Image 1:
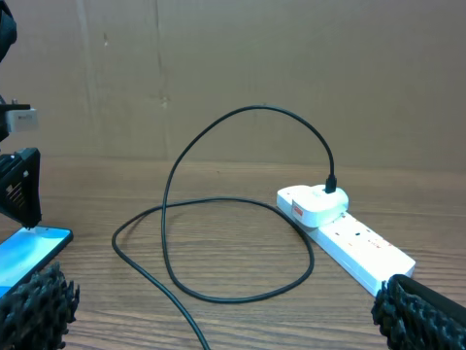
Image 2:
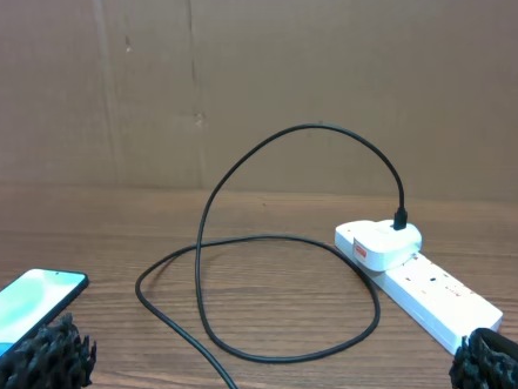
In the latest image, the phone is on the left.
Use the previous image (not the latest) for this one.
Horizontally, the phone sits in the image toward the left.
